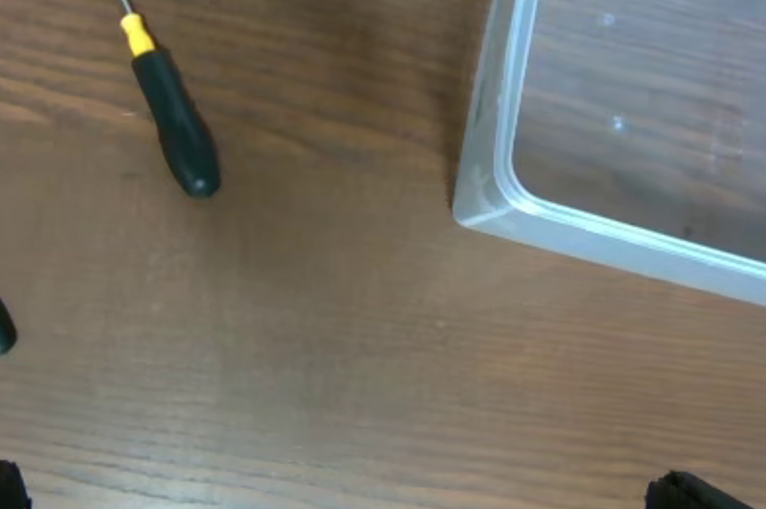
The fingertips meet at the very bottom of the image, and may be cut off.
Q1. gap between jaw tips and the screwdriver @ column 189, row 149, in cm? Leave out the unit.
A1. 24.9

